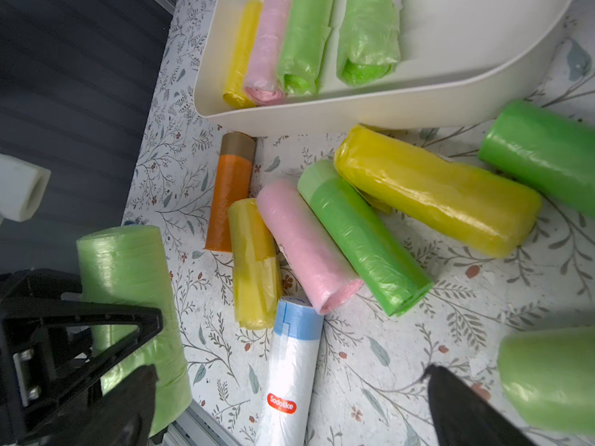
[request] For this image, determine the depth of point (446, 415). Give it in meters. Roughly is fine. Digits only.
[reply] 0.08
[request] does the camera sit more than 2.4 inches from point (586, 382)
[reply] Yes.
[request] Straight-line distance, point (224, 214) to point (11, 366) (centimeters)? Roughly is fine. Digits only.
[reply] 23
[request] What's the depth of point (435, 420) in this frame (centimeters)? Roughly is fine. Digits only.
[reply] 9
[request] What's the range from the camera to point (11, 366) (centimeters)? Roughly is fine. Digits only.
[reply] 13
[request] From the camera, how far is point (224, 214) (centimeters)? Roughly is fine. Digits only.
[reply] 34
